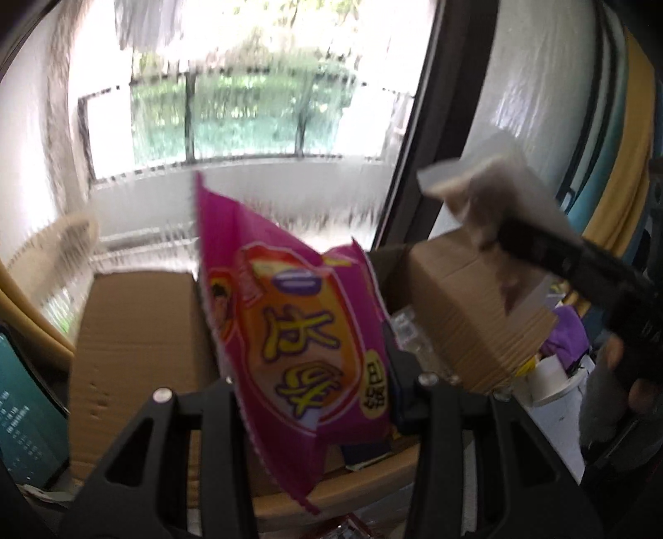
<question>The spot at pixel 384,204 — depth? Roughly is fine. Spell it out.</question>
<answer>Sixteen inches</answer>
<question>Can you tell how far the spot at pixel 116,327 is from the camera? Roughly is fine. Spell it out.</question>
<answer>Six inches</answer>
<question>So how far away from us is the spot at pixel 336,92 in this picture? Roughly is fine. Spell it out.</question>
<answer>Ten inches</answer>
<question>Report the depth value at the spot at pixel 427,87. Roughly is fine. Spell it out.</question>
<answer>Eleven inches</answer>
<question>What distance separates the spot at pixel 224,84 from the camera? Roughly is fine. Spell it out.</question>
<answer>Eight inches</answer>
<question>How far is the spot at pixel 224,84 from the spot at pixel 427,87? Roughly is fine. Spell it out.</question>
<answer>Ten inches</answer>
